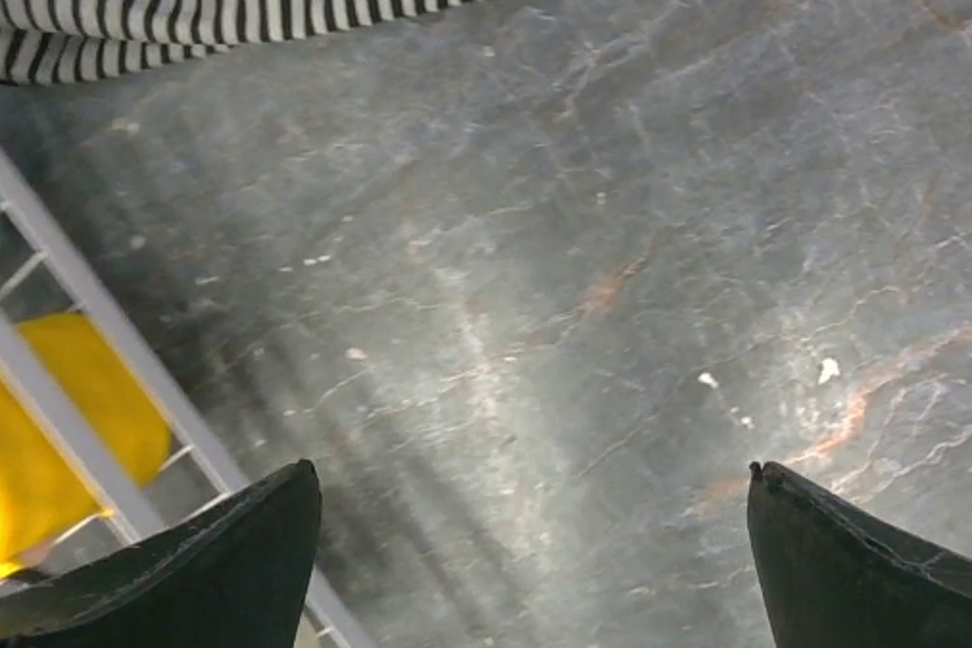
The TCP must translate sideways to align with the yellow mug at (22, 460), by 7.2 inches to the left.
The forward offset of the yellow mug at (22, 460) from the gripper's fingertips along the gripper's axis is 2.8 inches.
